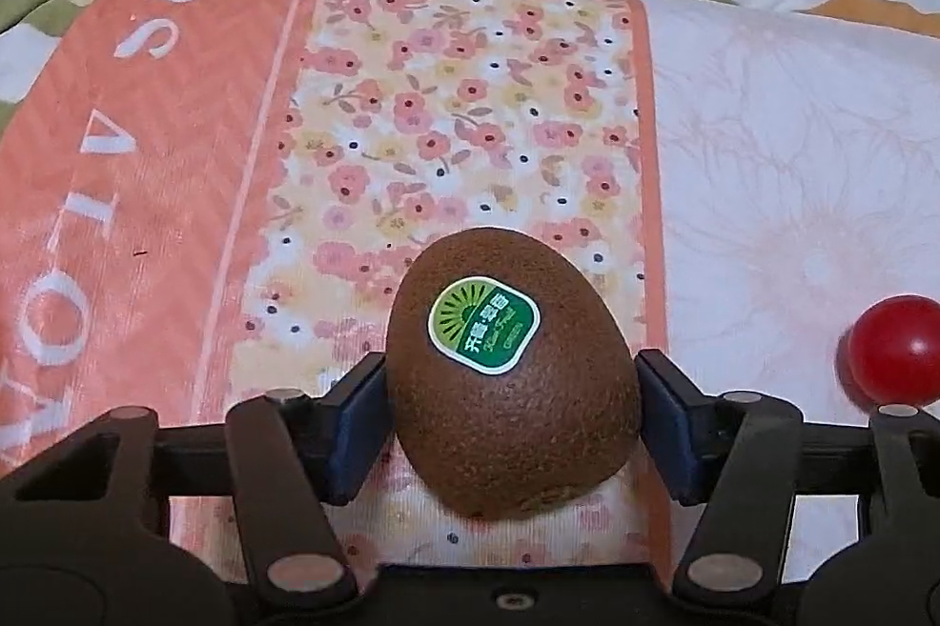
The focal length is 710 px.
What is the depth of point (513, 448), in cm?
12.9
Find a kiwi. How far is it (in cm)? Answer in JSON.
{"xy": [509, 371], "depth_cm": 13.1}
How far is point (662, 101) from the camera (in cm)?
21.7
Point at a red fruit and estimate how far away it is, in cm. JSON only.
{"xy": [907, 341], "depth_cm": 16.2}
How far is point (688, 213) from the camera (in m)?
0.199
